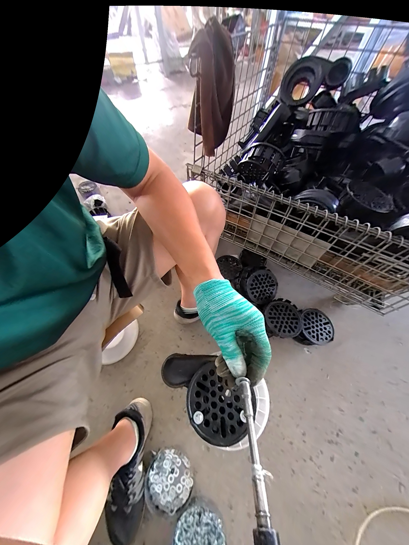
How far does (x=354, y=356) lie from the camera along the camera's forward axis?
639mm

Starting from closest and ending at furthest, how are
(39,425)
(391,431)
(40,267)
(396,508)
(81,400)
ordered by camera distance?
1. (40,267)
2. (39,425)
3. (81,400)
4. (396,508)
5. (391,431)

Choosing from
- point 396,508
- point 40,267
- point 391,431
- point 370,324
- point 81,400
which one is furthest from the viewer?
point 370,324

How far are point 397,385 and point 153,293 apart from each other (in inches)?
37.83

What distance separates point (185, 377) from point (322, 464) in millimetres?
511

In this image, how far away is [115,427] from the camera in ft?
1.520

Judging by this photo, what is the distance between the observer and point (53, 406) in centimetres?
28.5

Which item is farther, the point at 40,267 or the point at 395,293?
the point at 395,293

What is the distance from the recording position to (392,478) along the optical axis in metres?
0.483

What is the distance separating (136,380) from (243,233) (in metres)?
0.709

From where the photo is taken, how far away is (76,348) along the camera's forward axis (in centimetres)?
34.8

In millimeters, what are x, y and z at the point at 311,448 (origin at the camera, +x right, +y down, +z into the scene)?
(324, 531, 524)

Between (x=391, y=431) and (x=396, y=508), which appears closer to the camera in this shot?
(x=396, y=508)

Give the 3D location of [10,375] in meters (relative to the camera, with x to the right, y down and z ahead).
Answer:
(-0.295, 0.156, 0.264)

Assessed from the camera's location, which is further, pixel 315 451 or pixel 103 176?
pixel 315 451

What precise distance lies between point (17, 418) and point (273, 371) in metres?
0.675

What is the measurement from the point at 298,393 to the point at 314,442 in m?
0.124

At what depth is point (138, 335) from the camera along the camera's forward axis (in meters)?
0.707

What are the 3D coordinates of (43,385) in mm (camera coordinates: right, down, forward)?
(-273, 193, 295)

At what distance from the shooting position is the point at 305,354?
65.8 centimetres

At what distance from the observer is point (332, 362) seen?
63.7 cm

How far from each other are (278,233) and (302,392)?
1.818ft

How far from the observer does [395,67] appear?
49.6 centimetres
